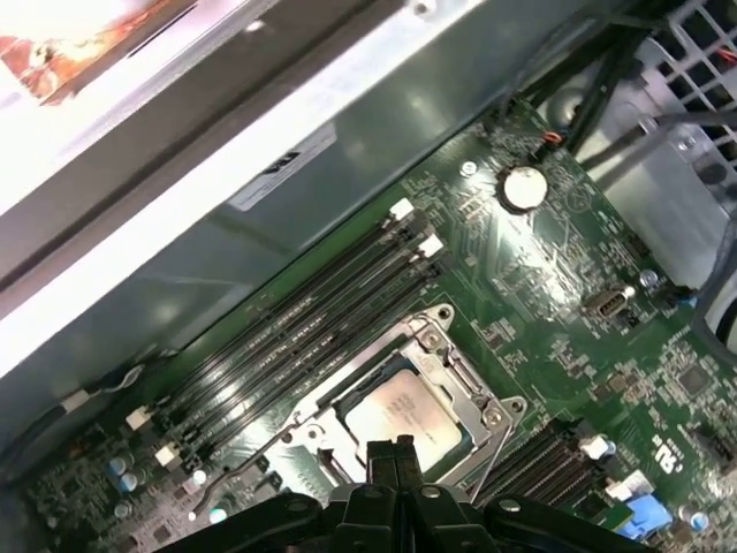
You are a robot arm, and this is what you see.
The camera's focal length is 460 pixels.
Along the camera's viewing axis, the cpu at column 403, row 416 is 21 cm out.
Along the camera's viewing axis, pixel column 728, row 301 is 23 cm out.
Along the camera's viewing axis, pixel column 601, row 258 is 22 cm out.
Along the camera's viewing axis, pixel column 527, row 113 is 22 cm out.
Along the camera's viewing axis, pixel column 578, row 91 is 23 cm out.
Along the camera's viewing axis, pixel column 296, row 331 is 21 cm out.
